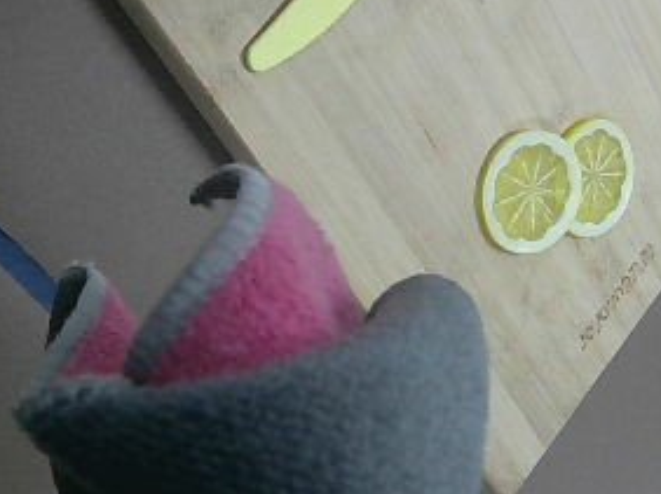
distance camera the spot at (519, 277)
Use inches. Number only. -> 20.5
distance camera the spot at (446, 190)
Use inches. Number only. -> 19.0
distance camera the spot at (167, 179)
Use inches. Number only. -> 16.3
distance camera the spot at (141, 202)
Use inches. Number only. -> 16.1
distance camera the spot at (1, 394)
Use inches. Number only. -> 15.3
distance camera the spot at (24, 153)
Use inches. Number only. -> 14.9
